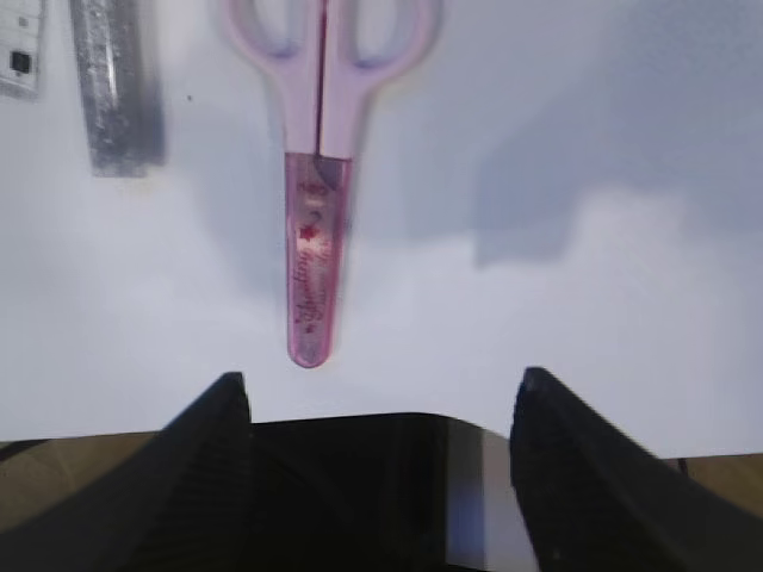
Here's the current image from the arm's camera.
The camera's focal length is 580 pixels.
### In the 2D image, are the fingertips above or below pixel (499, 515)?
above

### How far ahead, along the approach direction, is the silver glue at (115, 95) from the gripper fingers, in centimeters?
~6.2cm

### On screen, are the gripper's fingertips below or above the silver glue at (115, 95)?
below

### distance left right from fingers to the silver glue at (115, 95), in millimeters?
68mm to the left

